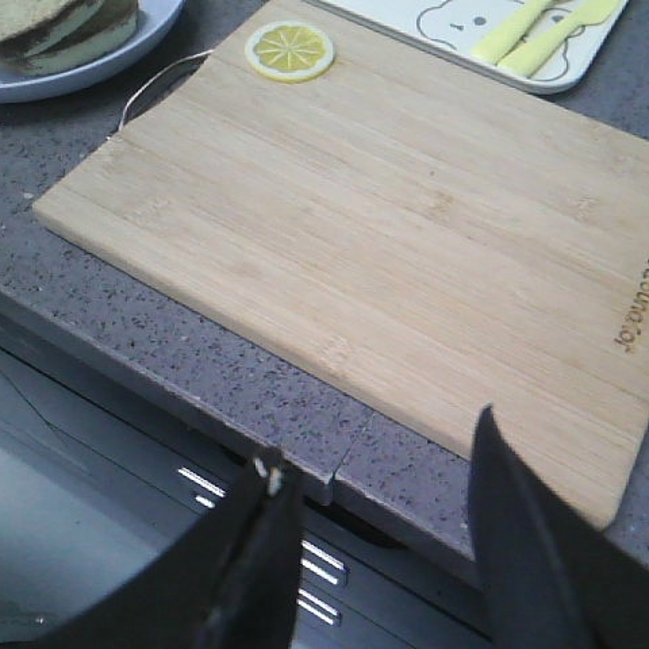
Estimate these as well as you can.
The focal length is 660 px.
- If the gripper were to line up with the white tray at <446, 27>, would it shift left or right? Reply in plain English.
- I'd say right.
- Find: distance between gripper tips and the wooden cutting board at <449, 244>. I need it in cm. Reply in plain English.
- About 25.9 cm from the wooden cutting board.
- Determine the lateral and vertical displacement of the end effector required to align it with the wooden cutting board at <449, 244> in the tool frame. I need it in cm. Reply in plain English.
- It's 3.9 cm right and 2.3 cm down in the gripper's frame.
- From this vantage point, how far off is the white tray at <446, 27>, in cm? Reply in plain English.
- Depth: 48.5 cm.
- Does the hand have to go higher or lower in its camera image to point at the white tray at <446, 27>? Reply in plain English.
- Camera frame says up.
